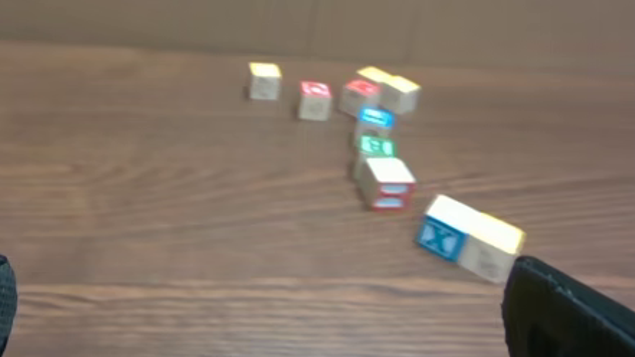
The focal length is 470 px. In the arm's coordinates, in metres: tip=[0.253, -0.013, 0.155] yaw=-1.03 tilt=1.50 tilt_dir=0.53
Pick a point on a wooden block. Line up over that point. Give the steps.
Wooden block: pixel (265, 71)
Spot straight below the gripper: below the picture
Error right in the picture ~ 0.029 m
Error up in the picture ~ 0.392 m
Picture right, in the arm's axes = (cos(yaw), sin(yaw)) = (cos(-1.03), sin(-1.03)) = (0.515, -0.857)
Picture up, in the arm's axes = (-sin(yaw), cos(yaw)) = (0.857, 0.515)
Move = error right * picture right + error up * picture up = 0.029 * (0.515, -0.857) + 0.392 * (0.857, 0.515) = (0.351, 0.177) m
Goal = tip + move = (0.253, -0.013) + (0.351, 0.177) = (0.604, 0.164) m
Length of the move = sqrt(0.351**2 + 0.177**2) = 0.393 m
Lined up before the move (within 0.02 m)? 0.393 >= 0.02, so no
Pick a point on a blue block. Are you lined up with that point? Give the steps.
Blue block: pixel (441, 238)
Spot straight below the gripper: below the picture
Error right in the picture ~ 0.153 m
Error up in the picture ~ 0.179 m
Picture right, in the arm's axes = (cos(yaw), sin(yaw)) = (cos(-1.03), sin(-1.03)) = (0.515, -0.857)
Picture up, in the arm's axes = (-sin(yaw), cos(yaw)) = (0.857, 0.515)
Move = error right * picture right + error up * picture up = 0.153 * (0.515, -0.857) + 0.179 * (0.857, 0.515) = (0.232, -0.039) m
Goal = tip + move = (0.253, -0.013) + (0.232, -0.039) = (0.485, -0.052) m
Length of the move = sqrt(0.232**2 + (-0.039)**2) = 0.235 m
Lined up (within 0.02 m)? 0.235 >= 0.02, so no
